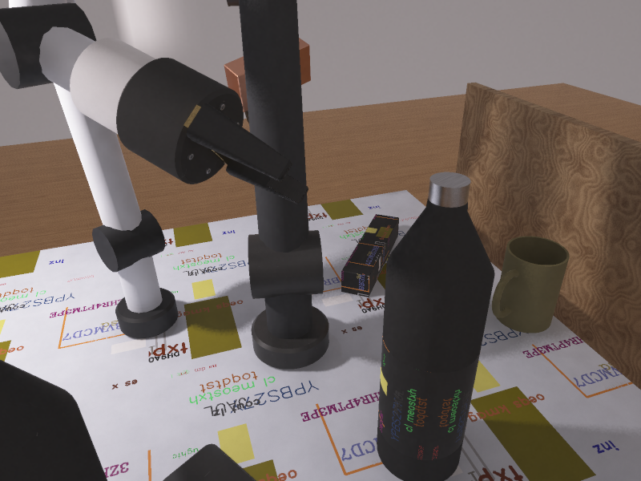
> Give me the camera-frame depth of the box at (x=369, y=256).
Measured from the camera, the box at (x=369, y=256) is 78.4 cm away.
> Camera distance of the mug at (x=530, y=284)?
Relative to the camera, the mug at (x=530, y=284) sits at a depth of 64.1 cm.
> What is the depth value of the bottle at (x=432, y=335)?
The image puts the bottle at (x=432, y=335) at a depth of 39.1 cm.
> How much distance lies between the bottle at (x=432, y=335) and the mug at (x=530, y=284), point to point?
The bottle at (x=432, y=335) and the mug at (x=530, y=284) are 31.2 cm apart.
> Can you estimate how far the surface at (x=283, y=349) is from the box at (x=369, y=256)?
The distance separating the box at (x=369, y=256) and the surface at (x=283, y=349) is roughly 24.0 cm.
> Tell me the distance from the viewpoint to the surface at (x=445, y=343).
Along the camera's viewing axis, the surface at (x=445, y=343) is 39.4 cm out.
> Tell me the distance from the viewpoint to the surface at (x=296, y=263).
The camera's distance to the surface at (x=296, y=263) comes out to 56.7 cm.
